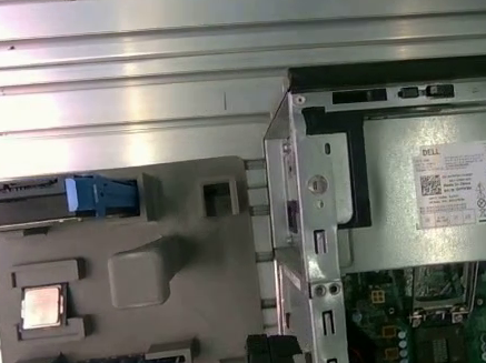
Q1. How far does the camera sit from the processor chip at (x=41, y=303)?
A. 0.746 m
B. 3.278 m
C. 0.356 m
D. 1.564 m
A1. C

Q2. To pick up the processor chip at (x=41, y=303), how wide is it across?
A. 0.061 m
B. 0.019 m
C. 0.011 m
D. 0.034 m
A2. D

